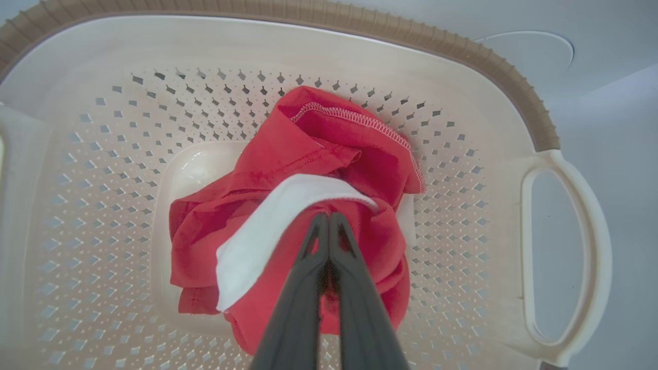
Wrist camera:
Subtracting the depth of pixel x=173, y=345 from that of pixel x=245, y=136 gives 54 mm.
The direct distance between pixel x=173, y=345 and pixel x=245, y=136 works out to 191 mm.
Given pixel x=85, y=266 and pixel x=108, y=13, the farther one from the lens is pixel x=85, y=266.
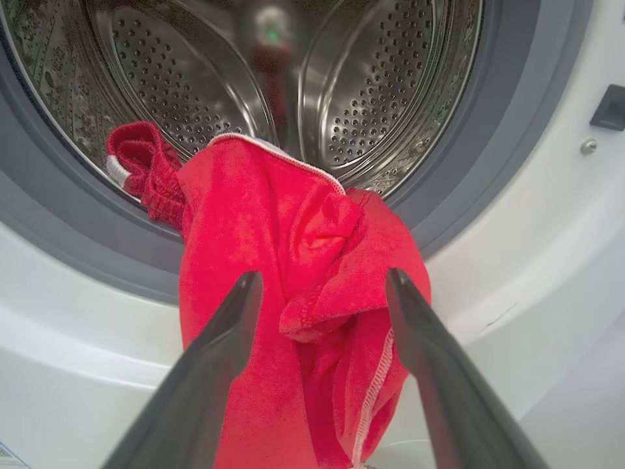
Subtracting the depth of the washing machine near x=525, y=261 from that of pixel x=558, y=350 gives 33 mm.
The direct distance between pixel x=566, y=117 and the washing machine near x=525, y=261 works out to 92 mm.
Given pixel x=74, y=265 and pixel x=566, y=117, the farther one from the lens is pixel x=74, y=265.
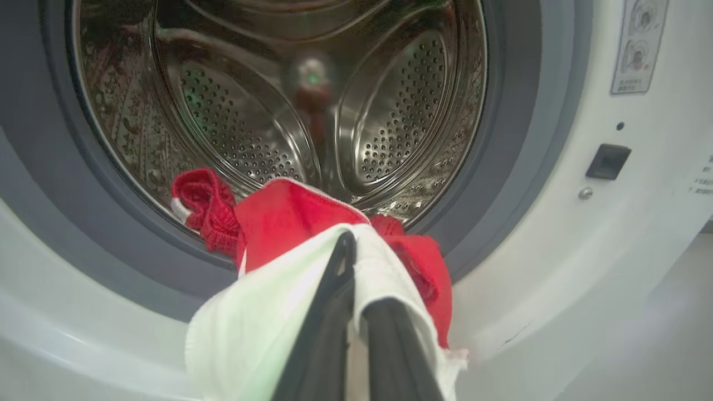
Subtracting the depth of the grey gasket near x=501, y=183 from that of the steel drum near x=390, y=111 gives 305 mm.
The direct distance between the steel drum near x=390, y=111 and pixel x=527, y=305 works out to 368 mm.
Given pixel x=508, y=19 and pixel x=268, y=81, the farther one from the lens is pixel x=268, y=81.
